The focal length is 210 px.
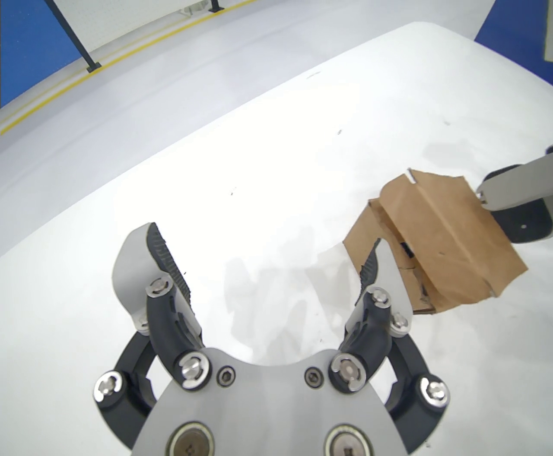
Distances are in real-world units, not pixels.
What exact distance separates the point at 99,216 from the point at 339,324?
0.32 m

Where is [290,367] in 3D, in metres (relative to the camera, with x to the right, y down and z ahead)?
(0.006, 0.040, 0.060)

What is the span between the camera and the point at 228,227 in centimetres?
24.3

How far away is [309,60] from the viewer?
151.8 centimetres

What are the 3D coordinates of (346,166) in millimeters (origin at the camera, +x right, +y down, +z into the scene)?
(100, -88, 267)

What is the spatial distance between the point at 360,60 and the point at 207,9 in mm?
2841

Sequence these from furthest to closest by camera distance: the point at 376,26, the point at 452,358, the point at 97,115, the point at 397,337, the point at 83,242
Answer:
1. the point at 376,26
2. the point at 97,115
3. the point at 83,242
4. the point at 452,358
5. the point at 397,337

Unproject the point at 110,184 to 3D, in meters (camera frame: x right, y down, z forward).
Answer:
(-0.228, -0.071, 0.288)

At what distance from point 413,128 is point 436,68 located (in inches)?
7.09

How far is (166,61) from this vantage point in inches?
66.53

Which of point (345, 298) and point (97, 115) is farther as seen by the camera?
point (97, 115)

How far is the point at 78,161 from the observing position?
1.27 m

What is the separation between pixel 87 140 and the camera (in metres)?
1.35

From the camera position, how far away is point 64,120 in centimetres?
147.9

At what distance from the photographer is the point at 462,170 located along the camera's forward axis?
0.25 meters

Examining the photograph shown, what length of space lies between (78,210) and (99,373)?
8.41 inches

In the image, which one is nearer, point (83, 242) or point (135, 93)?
point (83, 242)

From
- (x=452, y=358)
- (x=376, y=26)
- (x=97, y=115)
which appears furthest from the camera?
(x=376, y=26)

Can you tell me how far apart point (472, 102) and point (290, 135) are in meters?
0.30

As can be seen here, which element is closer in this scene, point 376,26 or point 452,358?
point 452,358

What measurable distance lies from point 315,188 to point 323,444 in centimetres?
23.9

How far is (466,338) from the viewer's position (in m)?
0.18

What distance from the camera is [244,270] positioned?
22.0 cm
